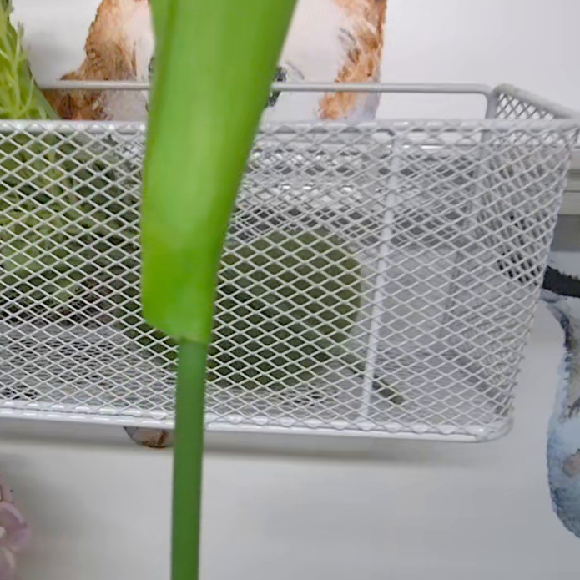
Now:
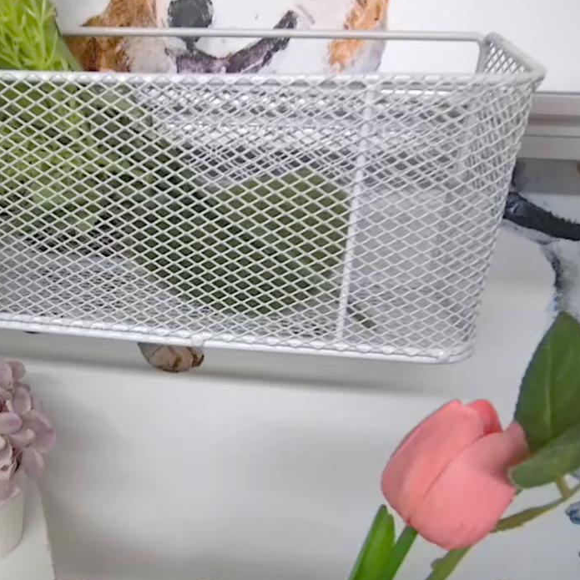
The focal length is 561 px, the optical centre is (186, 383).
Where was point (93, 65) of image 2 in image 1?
[71, 119]
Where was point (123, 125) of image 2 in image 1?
[111, 180]
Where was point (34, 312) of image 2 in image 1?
[6, 395]
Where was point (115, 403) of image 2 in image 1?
[98, 485]
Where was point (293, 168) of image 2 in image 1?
[311, 226]
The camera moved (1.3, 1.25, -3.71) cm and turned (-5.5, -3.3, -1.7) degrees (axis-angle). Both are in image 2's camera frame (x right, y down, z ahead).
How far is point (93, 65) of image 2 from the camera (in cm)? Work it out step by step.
In image 1: (71, 119)
Lens distortion: small, but non-square pixels can throw off triangulation
Depth by eye ≈ 34.6 cm
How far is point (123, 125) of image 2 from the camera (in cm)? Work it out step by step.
In image 1: (111, 180)
Lens distortion: small, but non-square pixels can throw off triangulation
Depth by eye ≈ 22.5 cm
